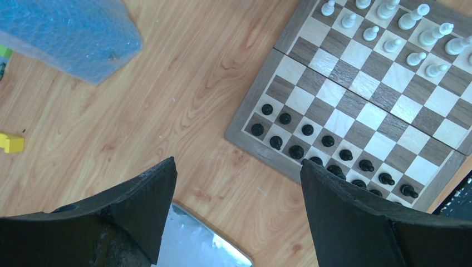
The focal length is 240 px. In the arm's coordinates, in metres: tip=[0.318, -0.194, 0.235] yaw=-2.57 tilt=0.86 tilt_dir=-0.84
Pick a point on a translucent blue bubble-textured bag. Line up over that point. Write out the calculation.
Translucent blue bubble-textured bag: at (79, 34)
Going straight down, the gripper lands at: (264, 142)
Error right in the image: about -0.216 m
Error up in the image: about 0.130 m
Image right, in the arm's axes = (cos(yaw), sin(yaw)) = (cos(-2.57), sin(-2.57)) = (-0.841, -0.541)
Image up, in the arm's axes = (-sin(yaw), cos(yaw)) = (0.541, -0.841)
Move = error right * image right + error up * image up = -0.216 * (-0.841, -0.541) + 0.130 * (0.541, -0.841) = (0.252, 0.008) m
Target = tip + move = (0.318, -0.194) + (0.252, 0.008) = (0.570, -0.186) m
Length of the move = sqrt(0.252^2 + 0.008^2) = 0.252 m
Lined up to begin with (within 0.02 m)? 0.252 >= 0.02, so no
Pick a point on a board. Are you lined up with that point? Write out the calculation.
Board: at (394, 113)
Going straight down, the gripper lands at: (264, 142)
Error right in the image: about 0.170 m
Error up in the image: about 0.041 m
Image right, in the arm's axes = (cos(yaw), sin(yaw)) = (cos(-2.57), sin(-2.57)) = (-0.841, -0.541)
Image up, in the arm's axes = (-sin(yaw), cos(yaw)) = (0.541, -0.841)
Move = error right * image right + error up * image up = 0.170 * (-0.841, -0.541) + 0.041 * (0.541, -0.841) = (-0.121, -0.126) m
Target = tip + move = (0.318, -0.194) + (-0.121, -0.126) = (0.197, -0.320) m
Length of the move = sqrt((-0.121)^2 + (-0.126)^2) = 0.175 m
Lined up (within 0.02 m)? 0.175 >= 0.02, so no
